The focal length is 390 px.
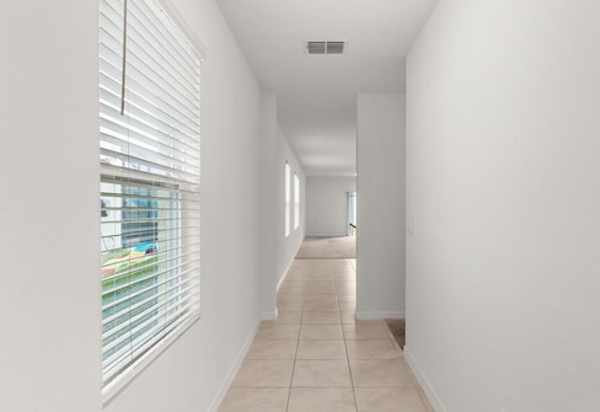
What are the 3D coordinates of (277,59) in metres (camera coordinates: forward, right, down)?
(3.41, -0.19, -1.28)

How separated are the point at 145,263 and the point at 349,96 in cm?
345

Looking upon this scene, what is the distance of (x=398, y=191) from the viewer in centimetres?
438

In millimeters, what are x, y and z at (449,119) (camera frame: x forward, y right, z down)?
(2180, 872, -500)

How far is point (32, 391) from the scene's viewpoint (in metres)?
0.93

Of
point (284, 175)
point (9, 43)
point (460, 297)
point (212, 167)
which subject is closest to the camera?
point (9, 43)

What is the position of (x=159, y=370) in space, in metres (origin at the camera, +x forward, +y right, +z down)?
(1.62, -0.56, 0.67)

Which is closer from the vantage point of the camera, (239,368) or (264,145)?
(239,368)

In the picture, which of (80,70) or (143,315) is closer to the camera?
(80,70)

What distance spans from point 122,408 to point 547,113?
1.71m

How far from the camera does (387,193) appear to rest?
4390 millimetres

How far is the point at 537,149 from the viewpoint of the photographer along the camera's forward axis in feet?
4.18

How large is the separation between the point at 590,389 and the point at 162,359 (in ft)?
5.00

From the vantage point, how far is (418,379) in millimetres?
2765

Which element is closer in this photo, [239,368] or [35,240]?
[35,240]

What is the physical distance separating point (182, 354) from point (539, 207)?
5.46ft

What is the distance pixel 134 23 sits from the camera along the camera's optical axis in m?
1.47

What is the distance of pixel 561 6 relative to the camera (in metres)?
1.14

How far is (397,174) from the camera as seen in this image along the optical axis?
14.4ft

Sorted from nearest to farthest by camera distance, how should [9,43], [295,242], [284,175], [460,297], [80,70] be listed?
[9,43], [80,70], [460,297], [284,175], [295,242]

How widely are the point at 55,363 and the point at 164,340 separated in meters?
0.69

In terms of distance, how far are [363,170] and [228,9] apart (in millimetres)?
2329

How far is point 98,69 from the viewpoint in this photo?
3.97ft
